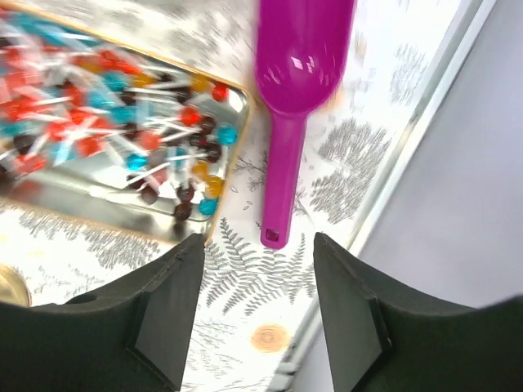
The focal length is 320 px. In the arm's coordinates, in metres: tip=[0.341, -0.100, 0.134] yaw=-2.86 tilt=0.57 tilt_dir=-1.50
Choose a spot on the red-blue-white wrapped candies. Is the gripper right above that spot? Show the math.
Red-blue-white wrapped candies: pixel (106, 114)
Where the gripper would land: (241, 176)
Error right in the picture ≈ -0.094 m
Error up in the picture ≈ 0.052 m
Picture right, in the arm's axes = (cos(yaw), sin(yaw)) = (cos(-2.86), sin(-2.86)) = (-0.961, -0.278)
Picture up, in the arm's axes = (-sin(yaw), cos(yaw)) = (0.278, -0.961)
Move = error right × picture right + error up × picture up = -0.094 × (-0.961, -0.278) + 0.052 × (0.278, -0.961) = (0.105, -0.024) m
Goal = tip + move = (0.341, -0.100) + (0.105, -0.024) = (0.446, -0.124) m
Length of the move = √(0.105² + (-0.024)²) = 0.108 m
Lined up (within 0.02 m)? 0.108 ≥ 0.02, so no
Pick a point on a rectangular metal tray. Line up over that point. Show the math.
Rectangular metal tray: pixel (90, 200)
Where the gripper would land: (241, 176)
Error right in the picture ≈ -0.122 m
Error up in the picture ≈ -0.016 m
Picture right, in the arm's axes = (cos(yaw), sin(yaw)) = (cos(-2.86), sin(-2.86)) = (-0.961, -0.278)
Picture up, in the arm's axes = (-sin(yaw), cos(yaw)) = (0.278, -0.961)
Move = error right × picture right + error up × picture up = -0.122 × (-0.961, -0.278) + (-0.016) × (0.278, -0.961) = (0.113, 0.049) m
Goal = tip + move = (0.341, -0.100) + (0.113, 0.049) = (0.454, -0.051) m
Length of the move = √(0.113² + 0.049²) = 0.123 m
Lined up to begin with (within 0.02 m)? 0.123 ≥ 0.02, so no
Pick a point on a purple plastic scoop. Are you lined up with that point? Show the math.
Purple plastic scoop: pixel (288, 123)
Where the gripper would land: (241, 176)
Error right in the picture ≈ 0.029 m
Error up in the picture ≈ 0.047 m
Picture right, in the arm's axes = (cos(yaw), sin(yaw)) = (cos(-2.86), sin(-2.86)) = (-0.961, -0.278)
Picture up, in the arm's axes = (-sin(yaw), cos(yaw)) = (0.278, -0.961)
Move = error right × picture right + error up × picture up = 0.029 × (-0.961, -0.278) + 0.047 × (0.278, -0.961) = (-0.015, -0.053) m
Goal = tip + move = (0.341, -0.100) + (-0.015, -0.053) = (0.326, -0.153) m
Length of the move = √((-0.015)² + (-0.053)²) = 0.055 m
Lined up (within 0.02 m)? 0.055 ≥ 0.02, so no
